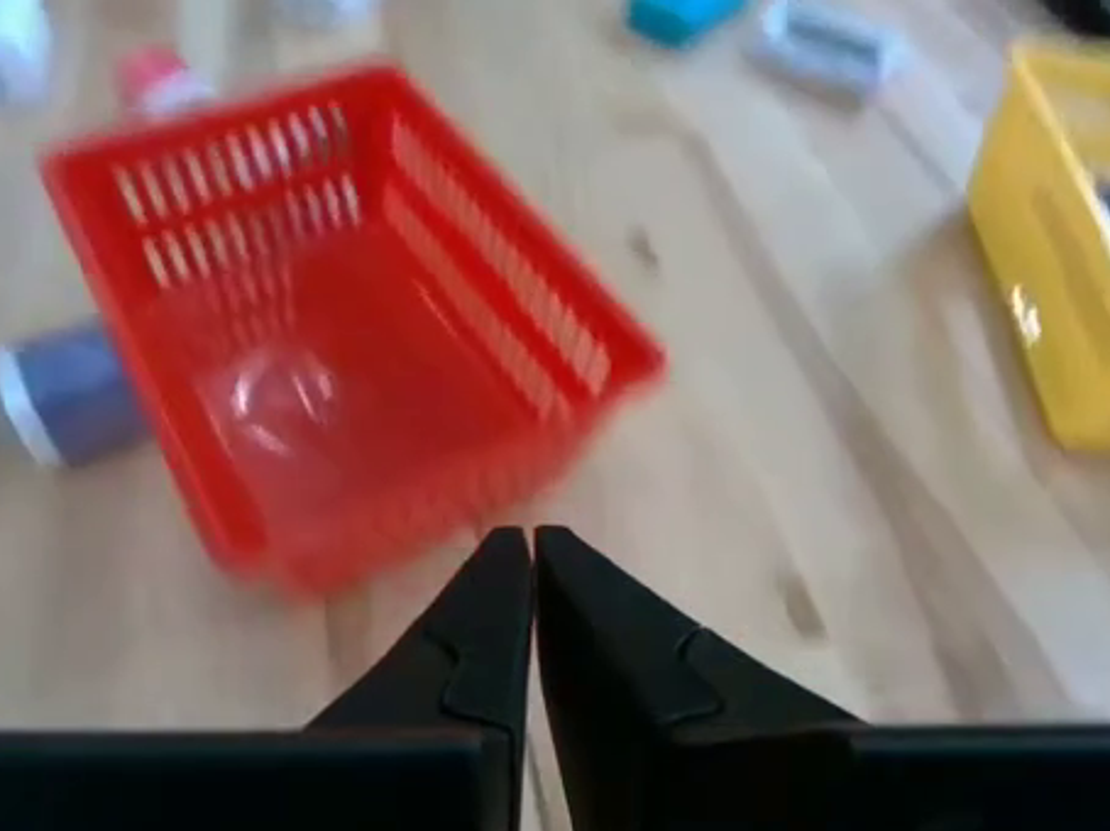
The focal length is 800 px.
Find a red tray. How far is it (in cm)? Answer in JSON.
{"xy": [380, 345], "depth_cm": 26.1}
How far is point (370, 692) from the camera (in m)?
0.064
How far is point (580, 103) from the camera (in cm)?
35.2
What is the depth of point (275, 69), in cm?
35.6
